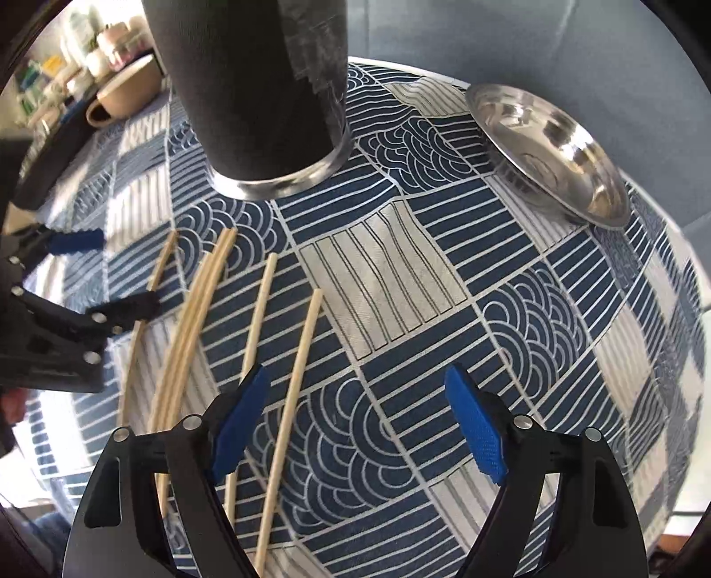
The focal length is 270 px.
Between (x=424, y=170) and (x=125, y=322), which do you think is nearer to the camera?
(x=125, y=322)

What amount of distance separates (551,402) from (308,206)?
19.8 cm

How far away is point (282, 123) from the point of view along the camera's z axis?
0.12 m

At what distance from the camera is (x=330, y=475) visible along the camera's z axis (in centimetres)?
11.6

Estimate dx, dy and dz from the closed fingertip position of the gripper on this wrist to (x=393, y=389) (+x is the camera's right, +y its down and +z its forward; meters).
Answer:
(0.019, 0.011, 0.002)

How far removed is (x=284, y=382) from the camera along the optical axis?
5.20 inches

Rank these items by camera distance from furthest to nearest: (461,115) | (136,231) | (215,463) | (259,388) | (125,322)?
(461,115), (136,231), (125,322), (259,388), (215,463)

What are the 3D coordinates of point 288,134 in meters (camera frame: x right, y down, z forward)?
(-0.037, -0.091, 0.133)

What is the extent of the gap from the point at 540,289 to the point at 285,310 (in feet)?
0.53

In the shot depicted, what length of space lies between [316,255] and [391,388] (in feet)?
0.28

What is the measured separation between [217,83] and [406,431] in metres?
0.20

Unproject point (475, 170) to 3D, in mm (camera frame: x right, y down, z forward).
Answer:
(94, -98, 183)

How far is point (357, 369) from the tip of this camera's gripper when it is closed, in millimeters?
6

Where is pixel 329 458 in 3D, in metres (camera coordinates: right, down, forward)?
(-0.012, 0.081, 0.119)

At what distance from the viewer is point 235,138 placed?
0.13 meters

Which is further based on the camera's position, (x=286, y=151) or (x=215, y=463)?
(x=286, y=151)

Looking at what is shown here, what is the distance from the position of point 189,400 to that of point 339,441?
0.284 feet

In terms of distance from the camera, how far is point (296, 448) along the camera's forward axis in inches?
4.75

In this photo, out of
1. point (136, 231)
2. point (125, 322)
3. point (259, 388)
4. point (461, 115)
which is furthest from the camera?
point (461, 115)

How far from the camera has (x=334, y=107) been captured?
5.25 inches

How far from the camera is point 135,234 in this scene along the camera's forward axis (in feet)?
0.53

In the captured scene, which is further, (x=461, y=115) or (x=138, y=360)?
(x=461, y=115)

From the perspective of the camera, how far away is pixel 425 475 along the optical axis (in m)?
0.12

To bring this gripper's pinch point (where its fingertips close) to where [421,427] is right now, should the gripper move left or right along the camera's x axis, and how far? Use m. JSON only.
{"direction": "right", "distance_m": 0.033}

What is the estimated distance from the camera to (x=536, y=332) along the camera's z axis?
14.1 cm

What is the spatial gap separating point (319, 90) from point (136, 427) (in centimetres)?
22.6

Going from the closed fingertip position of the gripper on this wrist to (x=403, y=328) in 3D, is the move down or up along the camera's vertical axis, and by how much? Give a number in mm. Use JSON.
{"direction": "up", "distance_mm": 19}
